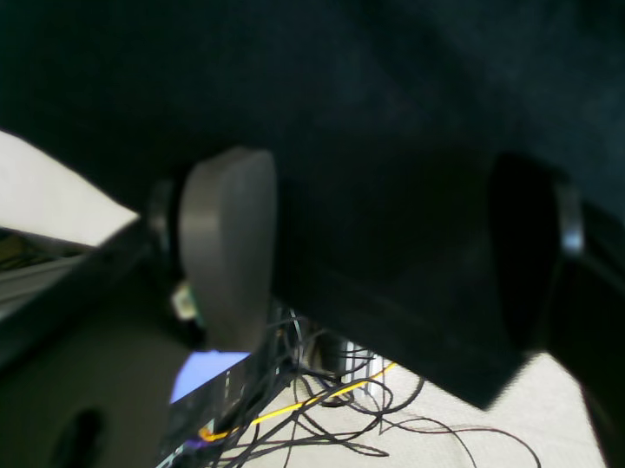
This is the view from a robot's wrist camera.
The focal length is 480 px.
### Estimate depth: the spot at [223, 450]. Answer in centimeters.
78.9 cm

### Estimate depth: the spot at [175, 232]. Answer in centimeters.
8.4 cm

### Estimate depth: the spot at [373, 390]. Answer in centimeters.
93.5 cm

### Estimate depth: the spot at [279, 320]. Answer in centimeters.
92.4 cm

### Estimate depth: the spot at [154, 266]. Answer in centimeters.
8.5 cm

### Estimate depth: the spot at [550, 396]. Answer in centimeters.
80.1 cm

